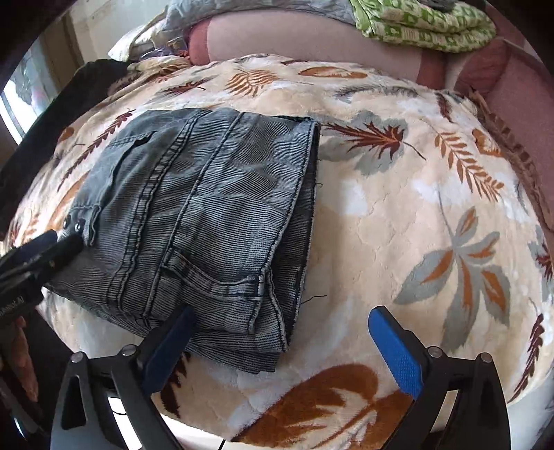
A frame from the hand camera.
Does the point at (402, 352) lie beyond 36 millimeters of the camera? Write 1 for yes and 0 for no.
1
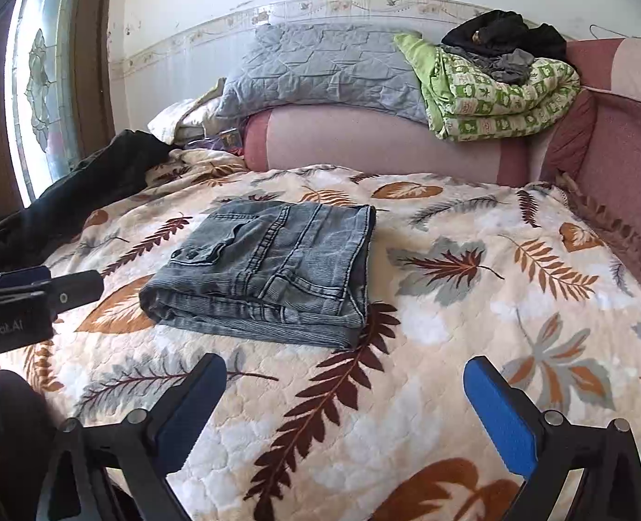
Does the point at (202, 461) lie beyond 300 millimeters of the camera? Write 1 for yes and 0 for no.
0
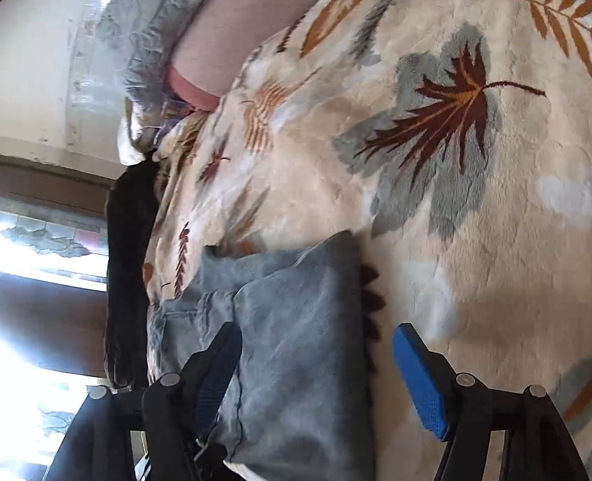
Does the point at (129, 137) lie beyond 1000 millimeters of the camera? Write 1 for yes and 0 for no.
0
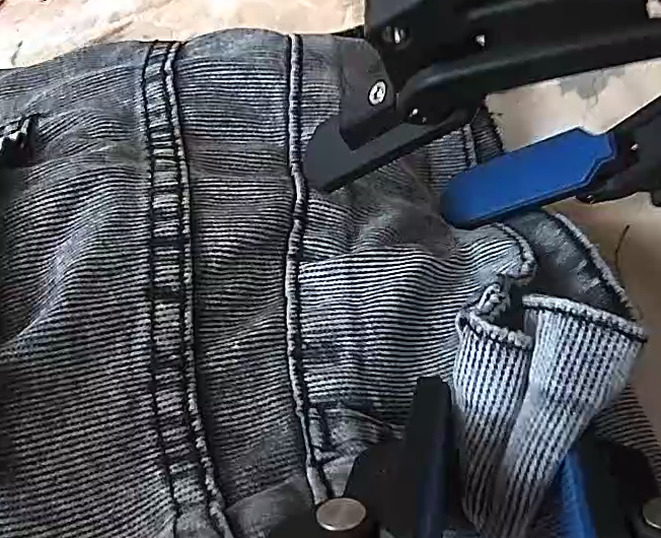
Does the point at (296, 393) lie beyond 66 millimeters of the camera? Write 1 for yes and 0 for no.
1
